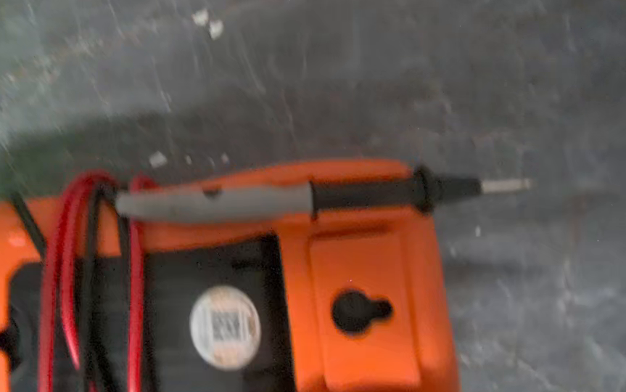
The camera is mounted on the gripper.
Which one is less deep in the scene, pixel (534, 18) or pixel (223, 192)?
pixel (223, 192)
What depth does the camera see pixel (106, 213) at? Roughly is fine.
13 centimeters
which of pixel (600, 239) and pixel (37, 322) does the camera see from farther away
pixel (600, 239)
